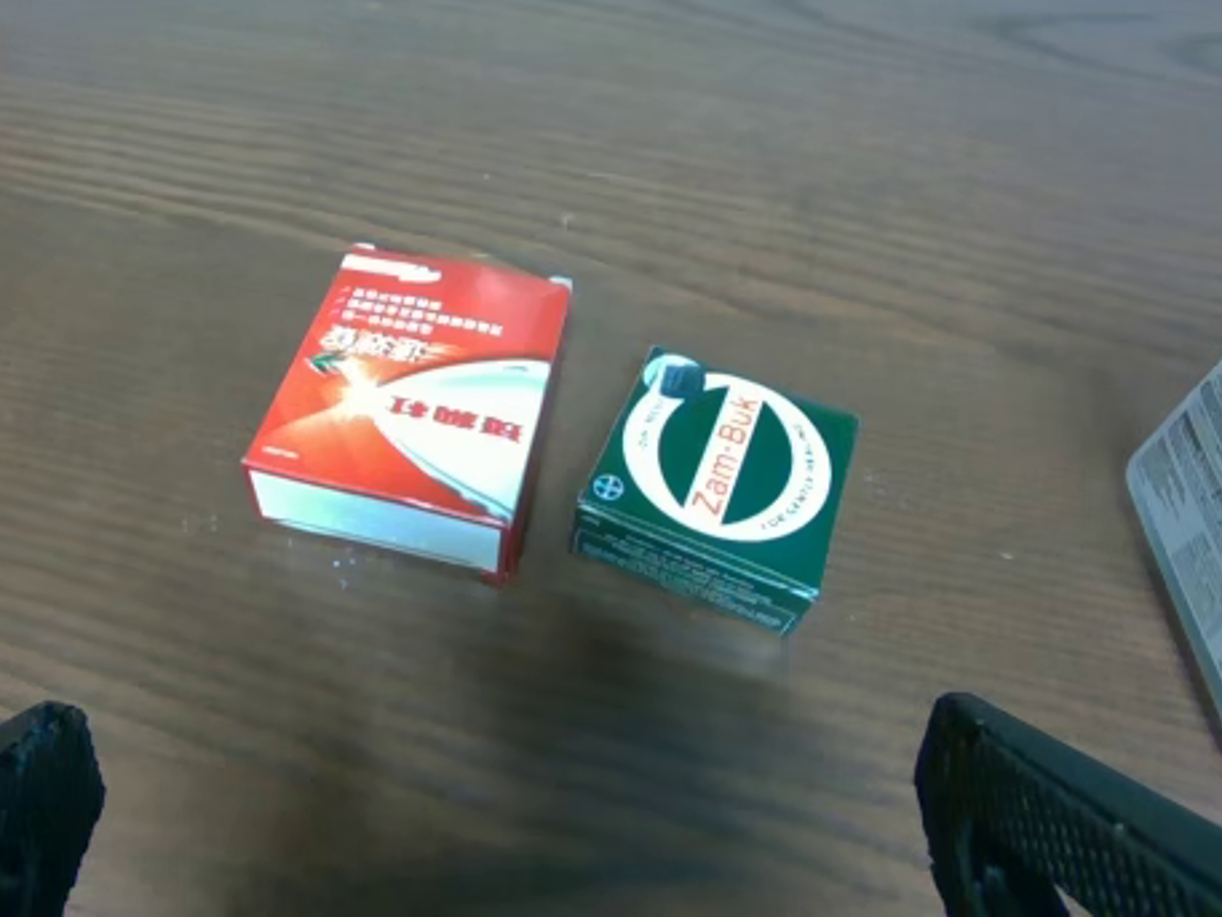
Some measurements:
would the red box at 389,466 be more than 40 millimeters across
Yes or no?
yes

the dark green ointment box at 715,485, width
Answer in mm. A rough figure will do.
61 millimeters

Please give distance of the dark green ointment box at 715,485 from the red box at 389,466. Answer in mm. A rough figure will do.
84 millimeters

